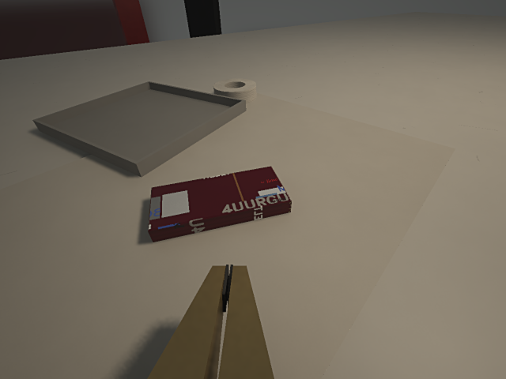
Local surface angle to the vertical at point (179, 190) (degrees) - 90 degrees
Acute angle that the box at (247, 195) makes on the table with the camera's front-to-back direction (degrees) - 76 degrees
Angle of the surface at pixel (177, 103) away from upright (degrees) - 90 degrees
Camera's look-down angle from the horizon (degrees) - 40 degrees
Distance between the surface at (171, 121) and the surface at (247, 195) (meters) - 0.184m
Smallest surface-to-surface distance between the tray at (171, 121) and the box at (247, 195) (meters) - 0.038m
